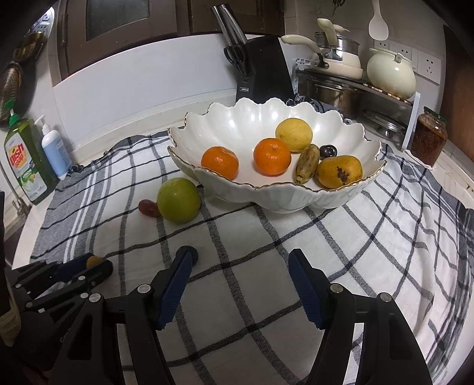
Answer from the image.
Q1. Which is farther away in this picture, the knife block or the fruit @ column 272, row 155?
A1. the knife block

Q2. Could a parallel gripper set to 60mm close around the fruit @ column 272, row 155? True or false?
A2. True

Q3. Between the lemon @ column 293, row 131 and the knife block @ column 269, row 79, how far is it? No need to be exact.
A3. Somewhere around 263mm.

